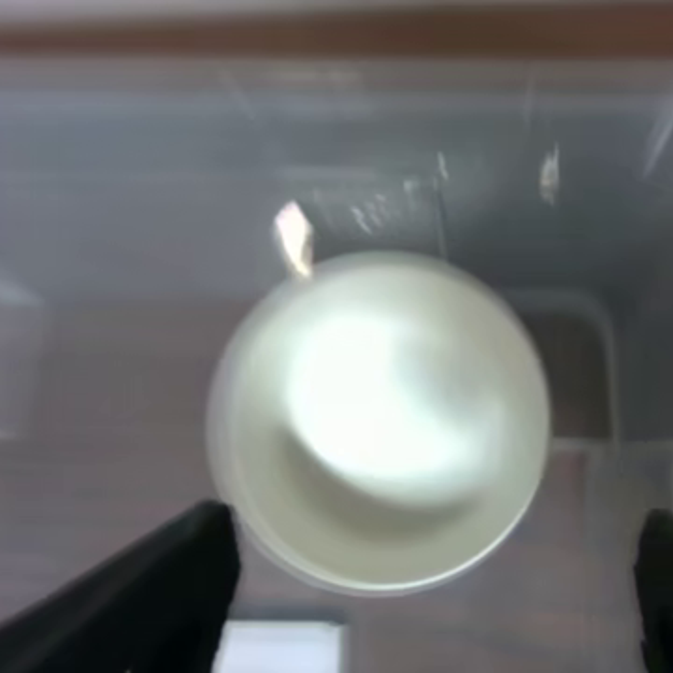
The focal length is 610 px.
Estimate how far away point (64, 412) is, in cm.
27.0
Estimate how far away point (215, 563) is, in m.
0.080
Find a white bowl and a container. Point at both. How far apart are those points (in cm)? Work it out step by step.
White bowl: at (378, 421), depth ≈ 22.9 cm
Container: at (60, 223), depth ≈ 23.0 cm
Offset in the image plane ≈ 14.3 cm
Depth offset = 23.0 − 22.9 = 0.1 cm
Distance = √(offset in the image plane² + depth offset²) = √(14.3² + 0.1²) = 14.3 cm
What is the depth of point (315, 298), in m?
0.216
